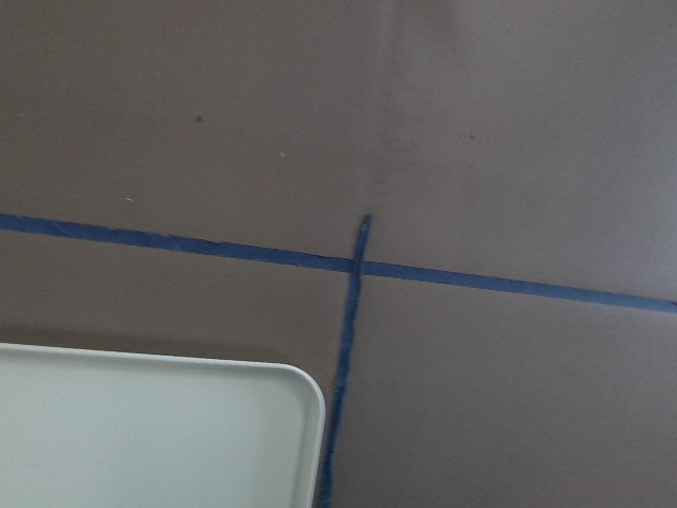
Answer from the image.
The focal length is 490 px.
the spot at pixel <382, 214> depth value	363 mm
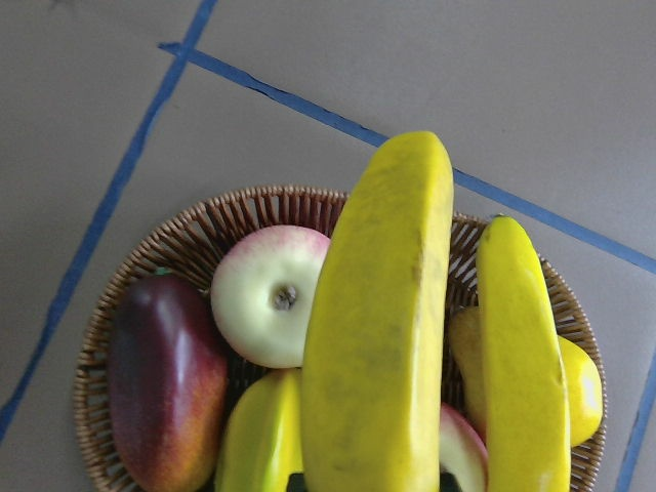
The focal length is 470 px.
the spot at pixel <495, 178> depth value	346 mm
